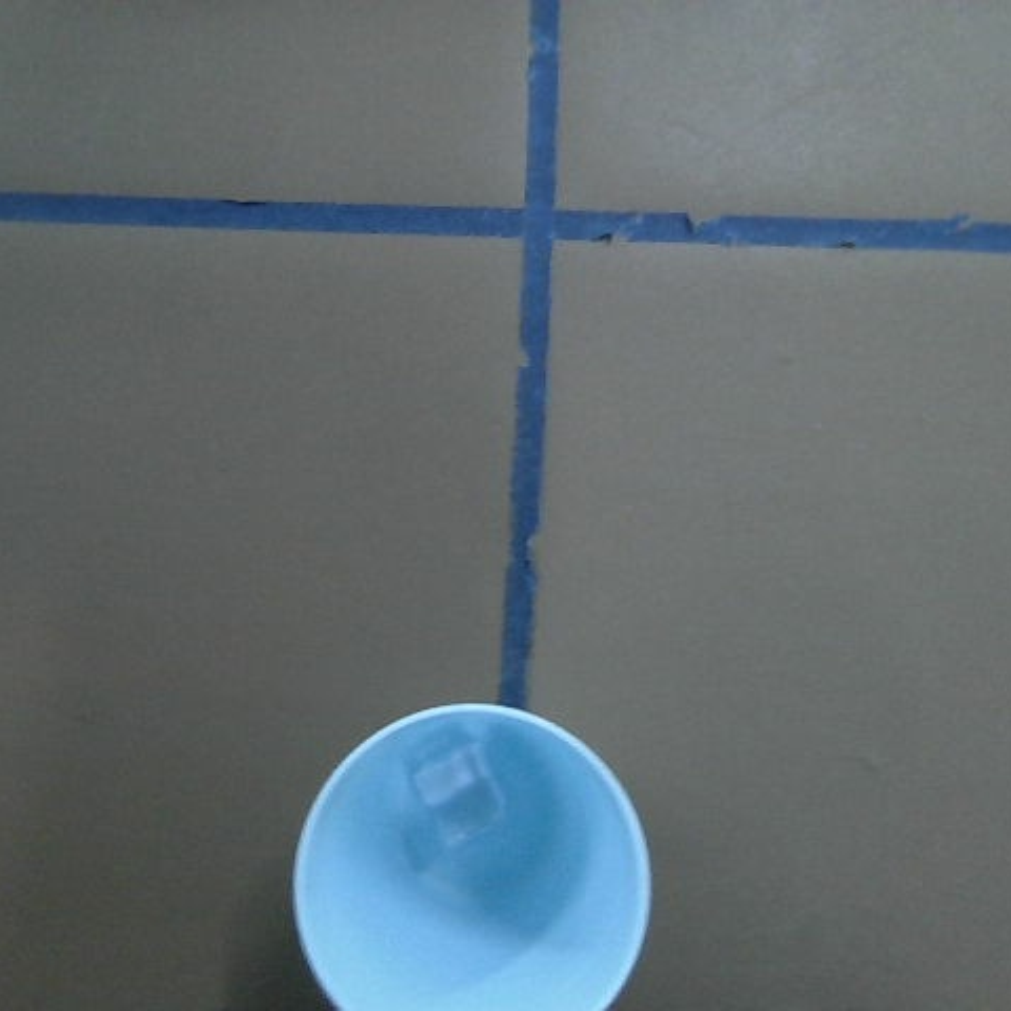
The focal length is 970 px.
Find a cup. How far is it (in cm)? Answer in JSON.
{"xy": [472, 879], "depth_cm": 28.5}
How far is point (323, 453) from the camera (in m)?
0.310
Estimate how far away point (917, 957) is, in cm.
28.6
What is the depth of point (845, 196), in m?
0.313
